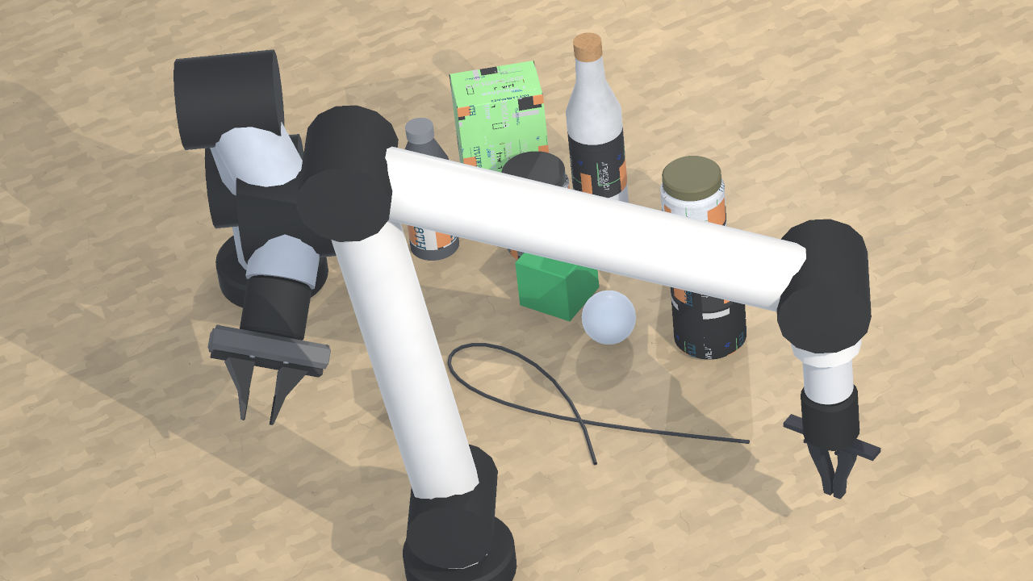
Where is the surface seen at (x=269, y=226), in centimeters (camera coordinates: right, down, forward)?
(-24.4, -6.3, 322.5)

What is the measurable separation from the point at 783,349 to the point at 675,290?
13.8 cm

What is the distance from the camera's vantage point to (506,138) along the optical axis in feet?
11.54

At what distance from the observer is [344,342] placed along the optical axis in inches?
136.50

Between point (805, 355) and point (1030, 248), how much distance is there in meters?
0.61

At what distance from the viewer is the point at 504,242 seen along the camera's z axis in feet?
9.45

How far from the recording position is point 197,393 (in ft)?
11.24

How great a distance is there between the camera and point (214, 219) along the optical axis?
344.8cm

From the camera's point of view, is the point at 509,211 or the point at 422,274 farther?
the point at 422,274

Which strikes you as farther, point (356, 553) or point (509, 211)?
point (356, 553)

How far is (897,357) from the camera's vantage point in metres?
3.37

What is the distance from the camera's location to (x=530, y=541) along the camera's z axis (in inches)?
126.55

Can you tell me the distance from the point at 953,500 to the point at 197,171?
100.3cm

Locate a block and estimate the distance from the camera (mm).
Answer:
(554,286), 3437 mm

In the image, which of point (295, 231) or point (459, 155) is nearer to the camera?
point (295, 231)

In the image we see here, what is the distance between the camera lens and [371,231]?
112.51 inches

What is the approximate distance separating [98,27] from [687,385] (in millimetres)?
990

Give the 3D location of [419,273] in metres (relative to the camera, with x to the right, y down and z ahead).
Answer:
(-0.106, -0.019, 3.544)
